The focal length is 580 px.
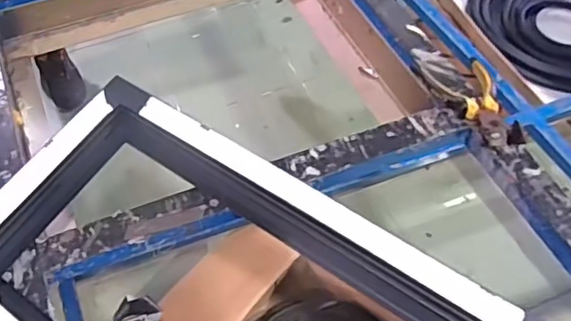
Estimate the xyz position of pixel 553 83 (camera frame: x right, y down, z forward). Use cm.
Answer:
(71.4, -22.6, 180.8)

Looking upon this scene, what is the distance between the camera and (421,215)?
1672 millimetres

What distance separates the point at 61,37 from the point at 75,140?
0.376 meters

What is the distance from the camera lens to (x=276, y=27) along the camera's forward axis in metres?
2.048

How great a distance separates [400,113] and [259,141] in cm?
86.0

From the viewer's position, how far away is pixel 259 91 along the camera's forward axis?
1.881 meters

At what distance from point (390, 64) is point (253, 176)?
15.89 inches

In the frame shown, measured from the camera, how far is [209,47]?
2.045 metres

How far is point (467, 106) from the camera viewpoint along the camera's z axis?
835 mm

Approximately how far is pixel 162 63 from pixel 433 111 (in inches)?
50.98

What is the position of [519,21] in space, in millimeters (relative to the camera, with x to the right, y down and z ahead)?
(717, -451, 2015)

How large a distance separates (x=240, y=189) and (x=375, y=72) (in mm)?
402

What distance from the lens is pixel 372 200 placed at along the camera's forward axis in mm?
1772

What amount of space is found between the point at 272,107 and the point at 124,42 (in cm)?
54.3

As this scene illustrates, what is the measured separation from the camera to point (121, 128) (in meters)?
0.739

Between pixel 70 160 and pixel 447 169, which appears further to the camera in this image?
pixel 447 169

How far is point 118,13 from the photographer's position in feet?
3.370

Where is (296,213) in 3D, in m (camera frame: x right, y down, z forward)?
(0.008, 0.058, 0.701)

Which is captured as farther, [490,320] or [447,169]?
[447,169]

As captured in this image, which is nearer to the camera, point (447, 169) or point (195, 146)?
point (195, 146)

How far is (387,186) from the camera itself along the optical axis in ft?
5.891
